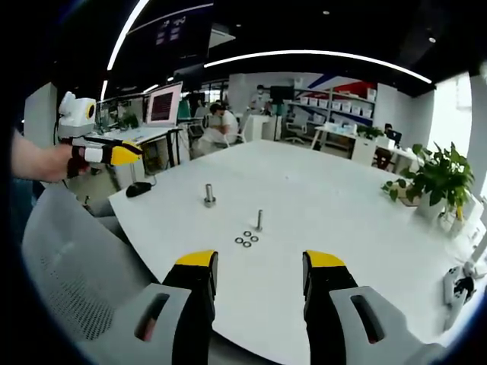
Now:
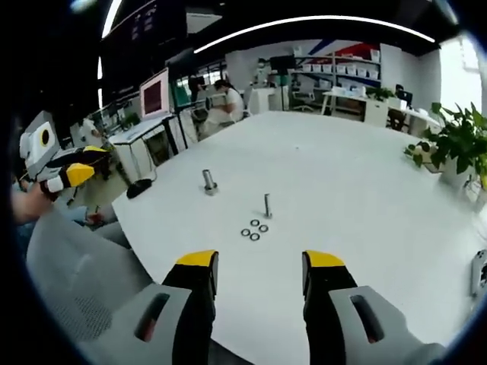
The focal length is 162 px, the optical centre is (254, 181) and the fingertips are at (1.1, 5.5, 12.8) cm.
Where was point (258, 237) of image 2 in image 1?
[250, 245]
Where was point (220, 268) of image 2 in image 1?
[218, 268]
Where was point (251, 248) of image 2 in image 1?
[245, 254]
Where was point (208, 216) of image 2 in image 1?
[206, 224]
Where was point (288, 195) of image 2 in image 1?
[277, 214]
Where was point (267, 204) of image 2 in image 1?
[260, 218]
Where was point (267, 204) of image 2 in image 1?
[259, 219]
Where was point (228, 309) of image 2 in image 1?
[227, 307]
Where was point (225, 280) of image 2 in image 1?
[223, 281]
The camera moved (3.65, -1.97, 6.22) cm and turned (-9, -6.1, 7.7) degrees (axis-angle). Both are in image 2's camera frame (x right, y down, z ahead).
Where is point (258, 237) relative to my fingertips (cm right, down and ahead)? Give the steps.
Same point in image 1: (250, 245)
Lens distortion: too large to triangulate
Estimated depth ≈ 28.0 cm
Right of the camera ≈ 0.8 cm
Down from the camera ≈ 10.1 cm
Offset = (right, down, depth) - fingertips = (0.8, 10.1, 28.0) - (1.1, 5.5, 12.8) = (-0.3, 4.6, 15.2) cm
Between the fingers? no
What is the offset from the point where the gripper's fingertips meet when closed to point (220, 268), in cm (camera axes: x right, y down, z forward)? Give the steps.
Same point in image 1: (218, 268)
Lens distortion: large, but it mostly cancels out here
With the camera's turn undone = (218, 268) rotated by (9, 6.1, -7.7) degrees = (247, 239)
Parallax in y = 239 - 268 = -29 px
Pixels from centre = 239 - 181 = 58 px
Depth = (focal length · move down - pixels from centre · move ahead) / parallax = (162 · (-1.97) - 58 · 6.22) / (-29) = (-319.14 - 360.76) / (-29) = -679.9 / (-29) = 23.4 cm
Right of the camera ≈ -5.6 cm
Down from the camera ≈ 14.2 cm
Offset = (right, down, depth) - fingertips = (-5.6, 14.2, 23.4) - (1.1, 5.5, 12.8) = (-6.7, 8.7, 10.6) cm
Between the fingers? no
